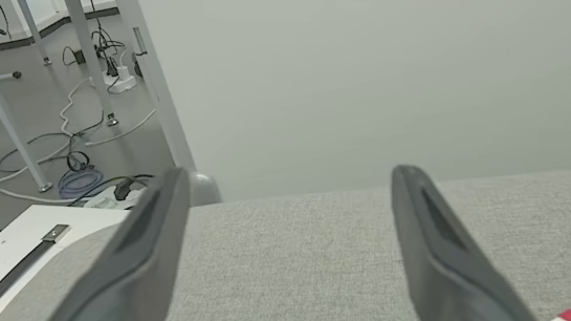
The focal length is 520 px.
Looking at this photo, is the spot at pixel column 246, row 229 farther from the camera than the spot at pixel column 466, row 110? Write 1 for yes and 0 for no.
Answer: 0
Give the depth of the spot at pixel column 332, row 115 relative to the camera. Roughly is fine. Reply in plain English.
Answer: I'd say 62cm.
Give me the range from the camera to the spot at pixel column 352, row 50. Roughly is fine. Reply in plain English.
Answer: It's about 57cm away.
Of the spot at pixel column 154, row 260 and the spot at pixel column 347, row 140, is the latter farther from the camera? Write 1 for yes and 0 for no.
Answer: 1
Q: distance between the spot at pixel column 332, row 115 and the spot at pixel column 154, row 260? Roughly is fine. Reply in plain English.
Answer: roughly 55cm
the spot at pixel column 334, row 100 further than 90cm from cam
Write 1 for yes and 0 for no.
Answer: 0
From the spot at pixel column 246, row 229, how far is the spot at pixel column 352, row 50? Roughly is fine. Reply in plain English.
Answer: About 27cm apart.
